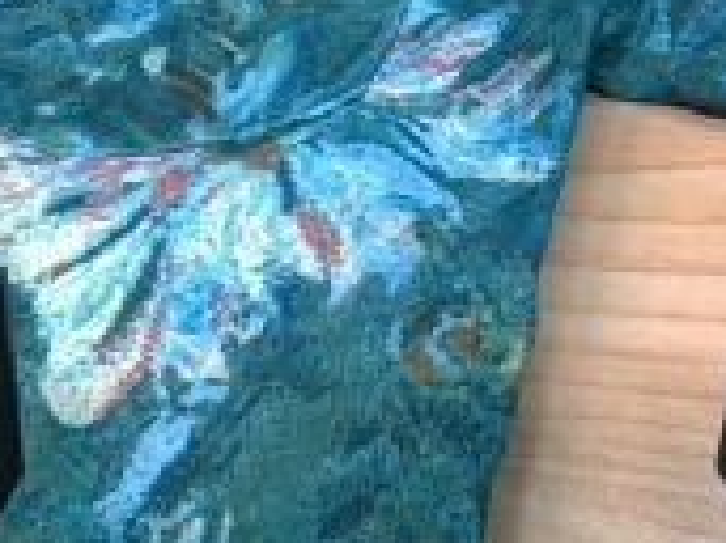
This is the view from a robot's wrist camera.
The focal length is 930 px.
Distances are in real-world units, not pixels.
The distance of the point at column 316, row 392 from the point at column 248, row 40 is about 3.8 inches.
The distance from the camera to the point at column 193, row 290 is 5.7 inches.
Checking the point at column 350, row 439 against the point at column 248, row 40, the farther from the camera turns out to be the point at column 248, row 40.
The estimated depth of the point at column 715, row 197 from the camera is 6.1 inches.
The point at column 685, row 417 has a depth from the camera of 5.1 inches.
